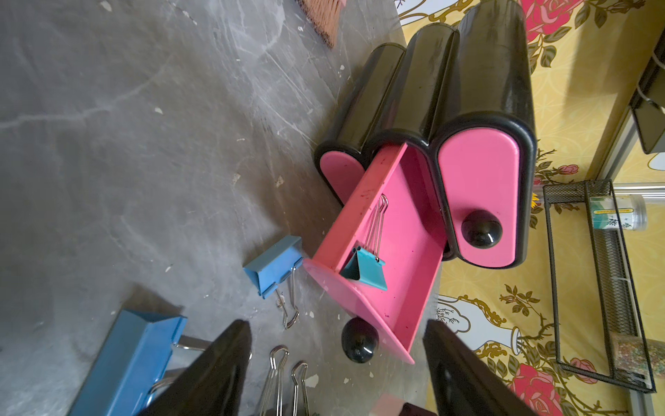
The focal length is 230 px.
Operator: Judging by depth only, is pixel (208, 22) nearer to the viewer than pixel (352, 177)? Reply YES or NO.
Robot: YES.
Operator: Which is the more distant of pixel (443, 326) and pixel (340, 249)?
Robot: Pixel (340, 249).
Operator: Work out how far pixel (60, 344) is from the camera's viewpoint. Report lengths in cm. Round it.
Robot: 11 cm.
Operator: Please compute the straight-line distance between pixel (60, 344) and pixel (352, 177). Report lengths in cm. Round it.
Robot: 21 cm.
Operator: Depth of pixel (525, 240) from the viewer in cm? Round it.
Robot: 21 cm.
Operator: Depth of pixel (461, 174) from the viewer in cm? Round it.
Robot: 18 cm.
